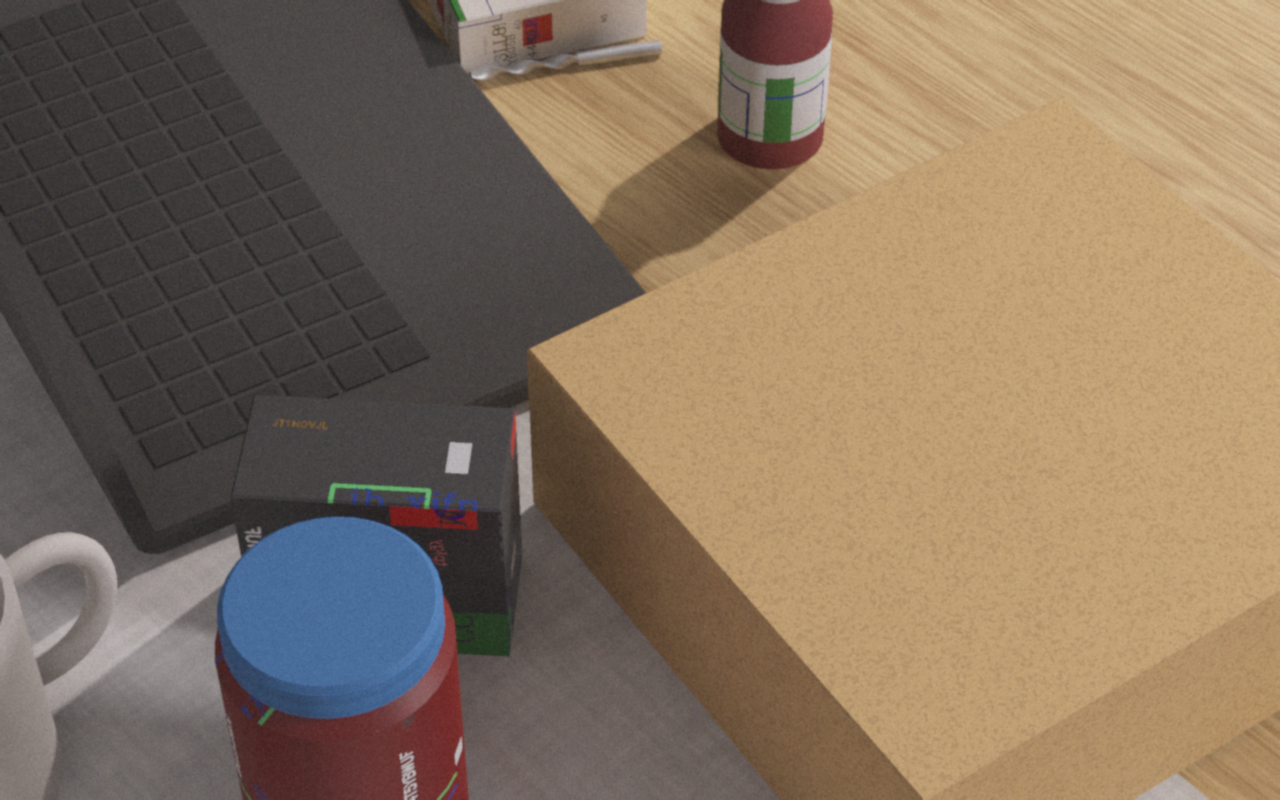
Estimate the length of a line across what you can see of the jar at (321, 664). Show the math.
Physical size ≈ 7.0 cm
Edge pixels: (217, 673), (456, 653)
Apparent size = sqrt((456 - 217)^2 + (673 - 653)^2) = 240 px
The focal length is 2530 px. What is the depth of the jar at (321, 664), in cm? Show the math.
Distance from the camera = focal length * physical size / apparent size = 2530 * 7.0 / 240 = 73.8 cm
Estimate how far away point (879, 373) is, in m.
0.856
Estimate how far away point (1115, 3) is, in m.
1.121
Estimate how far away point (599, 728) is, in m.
0.858
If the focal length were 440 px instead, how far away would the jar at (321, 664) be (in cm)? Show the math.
Distance from the camera = focal length * physical size / apparent size = 440 * 7.0 / 240 = 12.8 cm
